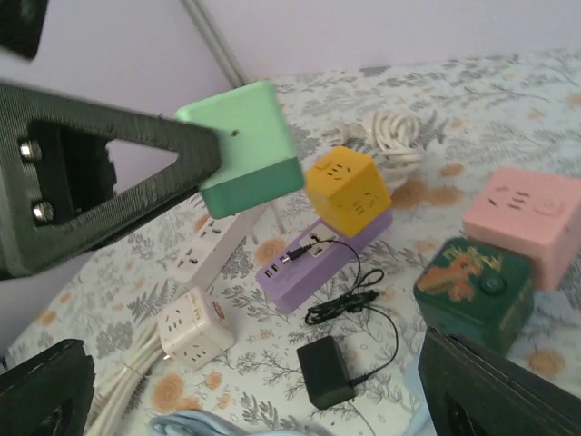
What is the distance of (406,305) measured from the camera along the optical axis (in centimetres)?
36.5

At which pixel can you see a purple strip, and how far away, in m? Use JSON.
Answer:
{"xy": [323, 259], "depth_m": 0.401}

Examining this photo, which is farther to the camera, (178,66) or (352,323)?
(178,66)

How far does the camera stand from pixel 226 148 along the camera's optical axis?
0.145 m

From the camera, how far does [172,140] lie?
135 millimetres

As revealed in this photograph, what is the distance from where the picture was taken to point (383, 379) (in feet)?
1.078

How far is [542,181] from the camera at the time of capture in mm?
290

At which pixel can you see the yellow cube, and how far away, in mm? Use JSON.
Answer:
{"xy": [346, 186], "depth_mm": 368}

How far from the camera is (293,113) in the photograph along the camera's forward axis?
2.252ft

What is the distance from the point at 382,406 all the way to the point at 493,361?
26.7 cm

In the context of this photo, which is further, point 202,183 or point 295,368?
point 295,368

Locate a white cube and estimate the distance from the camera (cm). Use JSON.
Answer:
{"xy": [196, 325], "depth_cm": 37.5}

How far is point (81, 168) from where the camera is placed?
16.6 cm

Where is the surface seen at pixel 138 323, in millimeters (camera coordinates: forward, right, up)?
(497, -201, -140)

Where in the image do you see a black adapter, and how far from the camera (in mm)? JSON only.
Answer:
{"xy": [323, 371], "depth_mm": 327}

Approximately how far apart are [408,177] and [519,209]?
0.631 ft

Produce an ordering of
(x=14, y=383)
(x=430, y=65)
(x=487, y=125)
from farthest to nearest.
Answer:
1. (x=430, y=65)
2. (x=487, y=125)
3. (x=14, y=383)

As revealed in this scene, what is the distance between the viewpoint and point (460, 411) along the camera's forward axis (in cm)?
8.7

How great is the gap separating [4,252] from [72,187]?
5.6 cm

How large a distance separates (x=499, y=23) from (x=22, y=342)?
828mm

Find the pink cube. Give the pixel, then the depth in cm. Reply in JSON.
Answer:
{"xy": [527, 218], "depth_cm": 27.5}

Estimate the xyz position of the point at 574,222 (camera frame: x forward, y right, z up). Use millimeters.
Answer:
(274, 187, -3)

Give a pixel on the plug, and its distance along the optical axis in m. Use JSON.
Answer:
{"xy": [246, 150], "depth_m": 0.146}
